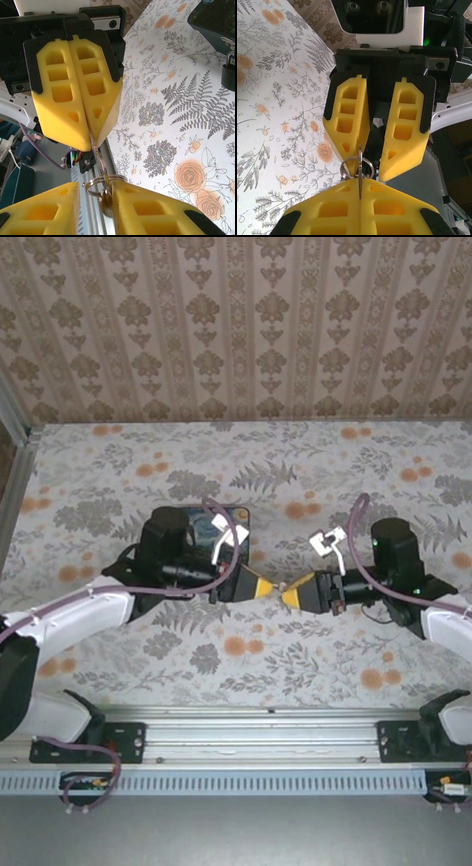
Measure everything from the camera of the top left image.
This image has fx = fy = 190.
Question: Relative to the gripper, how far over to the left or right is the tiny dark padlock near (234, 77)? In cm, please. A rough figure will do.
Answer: 17 right

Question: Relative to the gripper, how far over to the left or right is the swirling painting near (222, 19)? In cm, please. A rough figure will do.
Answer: 15 right

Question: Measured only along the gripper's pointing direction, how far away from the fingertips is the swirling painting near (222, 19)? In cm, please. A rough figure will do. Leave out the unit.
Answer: 18

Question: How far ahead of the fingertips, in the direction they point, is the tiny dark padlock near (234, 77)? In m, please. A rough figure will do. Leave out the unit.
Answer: 0.16

